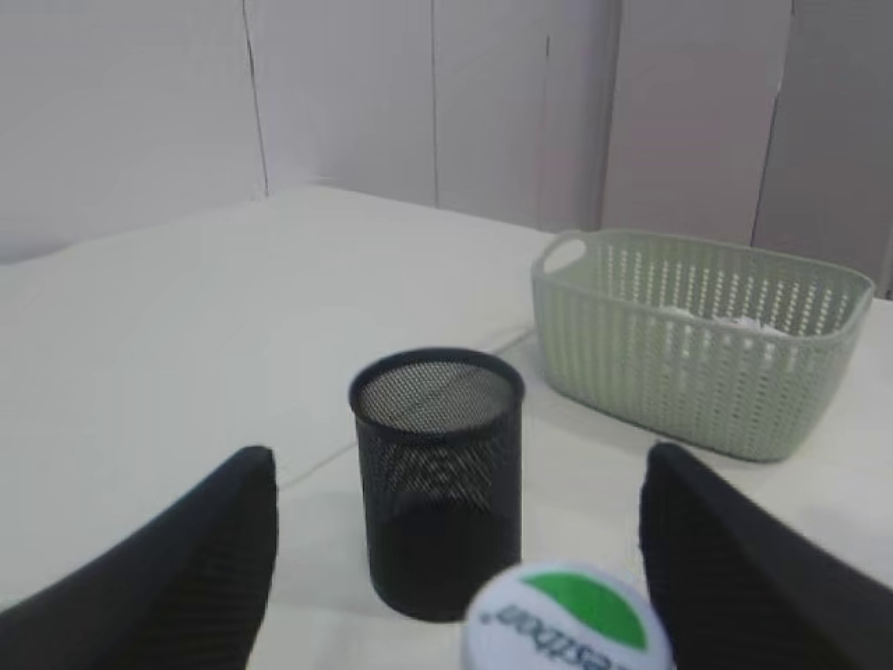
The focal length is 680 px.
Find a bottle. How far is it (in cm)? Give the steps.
Pixel: (547, 614)
Edge pixels: (466, 616), (656, 616)
Apparent span = 656 − 466 = 190 px
True span ≈ 2.8 cm
Distance = focal length × true span / apparent span = 680 × 2.8 / 190 = 10.0 cm
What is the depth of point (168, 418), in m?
0.489
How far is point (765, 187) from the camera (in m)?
1.713
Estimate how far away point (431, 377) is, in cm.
35.8
